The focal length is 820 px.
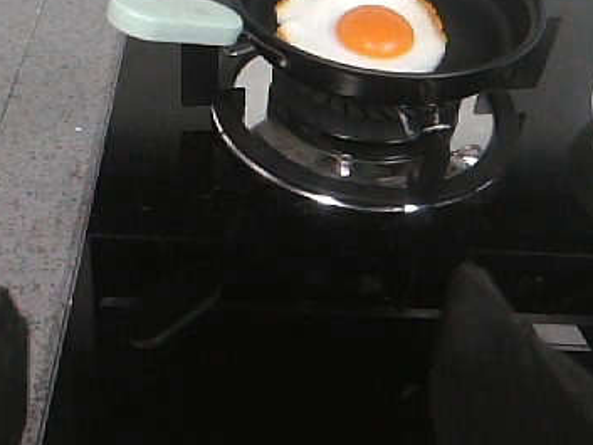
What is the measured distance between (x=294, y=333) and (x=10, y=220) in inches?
6.03

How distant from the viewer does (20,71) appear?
0.495 metres

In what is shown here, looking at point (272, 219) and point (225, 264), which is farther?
point (272, 219)

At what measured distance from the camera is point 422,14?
1.424ft

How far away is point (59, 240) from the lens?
39.7 centimetres

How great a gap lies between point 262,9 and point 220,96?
0.177 feet

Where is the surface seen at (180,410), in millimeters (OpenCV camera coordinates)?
(-47, 75, 336)

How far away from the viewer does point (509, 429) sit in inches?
3.92

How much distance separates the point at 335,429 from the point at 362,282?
0.080 m

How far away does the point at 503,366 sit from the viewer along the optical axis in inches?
4.03

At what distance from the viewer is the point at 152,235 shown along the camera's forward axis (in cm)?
40.4

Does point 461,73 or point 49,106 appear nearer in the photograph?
point 461,73

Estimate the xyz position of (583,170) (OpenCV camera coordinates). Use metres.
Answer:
(0.161, -0.030, 0.473)

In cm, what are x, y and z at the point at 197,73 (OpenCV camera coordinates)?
(-5.4, -8.1, 43.9)

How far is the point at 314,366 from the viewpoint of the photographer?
1.175ft

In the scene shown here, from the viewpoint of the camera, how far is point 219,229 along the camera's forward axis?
41.1 centimetres

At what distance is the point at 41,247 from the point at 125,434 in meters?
0.112

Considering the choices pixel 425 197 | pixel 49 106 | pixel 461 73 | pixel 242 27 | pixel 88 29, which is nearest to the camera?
pixel 461 73

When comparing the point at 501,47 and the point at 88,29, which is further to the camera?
the point at 88,29

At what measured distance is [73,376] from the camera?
13.46 inches

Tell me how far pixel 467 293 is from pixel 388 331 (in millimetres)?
266

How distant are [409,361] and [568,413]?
0.918ft

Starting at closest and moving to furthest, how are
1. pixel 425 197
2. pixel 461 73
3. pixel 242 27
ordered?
pixel 461 73, pixel 242 27, pixel 425 197
